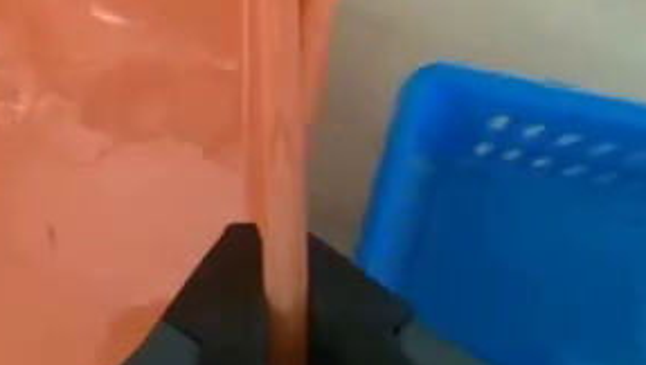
The distance between the lens and pixel column 343, row 343 is 0.069m.
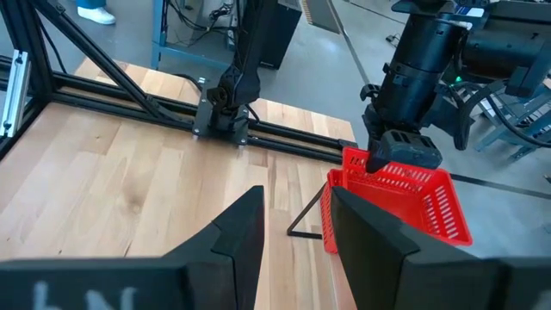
The distance between the lens and pixel column 444, row 146 is 2.808m.
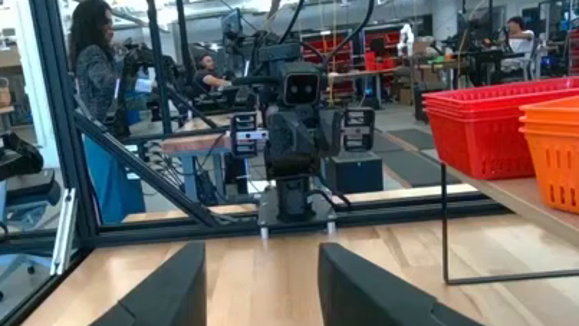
The distance between the lens and pixel column 417, row 23 is 5.594m.
